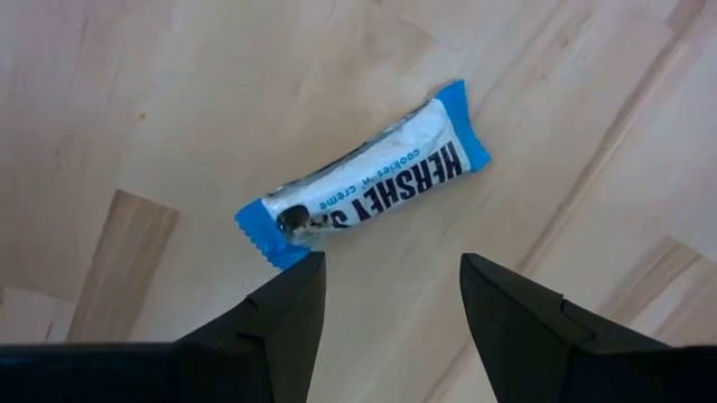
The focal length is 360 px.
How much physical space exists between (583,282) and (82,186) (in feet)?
0.71

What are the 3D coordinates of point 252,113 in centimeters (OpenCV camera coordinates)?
(-3.8, -3.2, 12.5)

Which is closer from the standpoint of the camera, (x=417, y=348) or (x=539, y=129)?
(x=539, y=129)

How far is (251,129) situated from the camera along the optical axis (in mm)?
127

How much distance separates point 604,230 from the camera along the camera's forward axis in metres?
0.17

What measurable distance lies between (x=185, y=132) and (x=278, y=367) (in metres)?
0.09

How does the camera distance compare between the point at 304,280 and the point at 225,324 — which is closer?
the point at 225,324

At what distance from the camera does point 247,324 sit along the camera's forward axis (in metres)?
0.06

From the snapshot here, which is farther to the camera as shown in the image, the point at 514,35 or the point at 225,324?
the point at 514,35

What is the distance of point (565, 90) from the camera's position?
0.454 ft

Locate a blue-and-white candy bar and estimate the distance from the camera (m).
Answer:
[364, 191], 0.120 m

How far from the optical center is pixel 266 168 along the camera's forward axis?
0.435 ft

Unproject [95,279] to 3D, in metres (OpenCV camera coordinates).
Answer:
(-0.102, 0.029, 0.138)

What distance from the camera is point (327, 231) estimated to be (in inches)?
4.87

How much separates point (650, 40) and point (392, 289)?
0.14 meters

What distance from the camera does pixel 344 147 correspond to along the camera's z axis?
134 millimetres

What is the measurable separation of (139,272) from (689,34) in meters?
0.23

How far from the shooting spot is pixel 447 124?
125 millimetres
